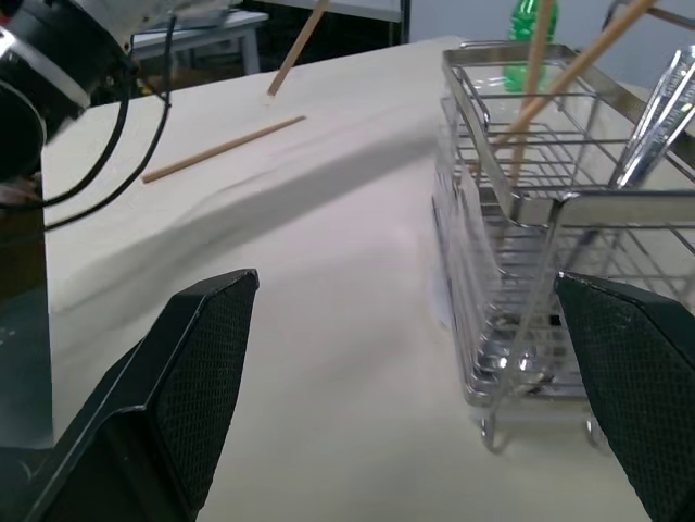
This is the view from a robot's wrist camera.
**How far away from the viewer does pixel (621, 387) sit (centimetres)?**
~7.6cm

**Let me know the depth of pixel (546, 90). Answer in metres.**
~0.246m

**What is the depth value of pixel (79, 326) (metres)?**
~0.307m

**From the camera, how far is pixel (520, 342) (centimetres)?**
~18.8cm

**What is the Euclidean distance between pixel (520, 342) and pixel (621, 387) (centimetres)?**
~11.7cm

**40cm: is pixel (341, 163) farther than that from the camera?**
Yep

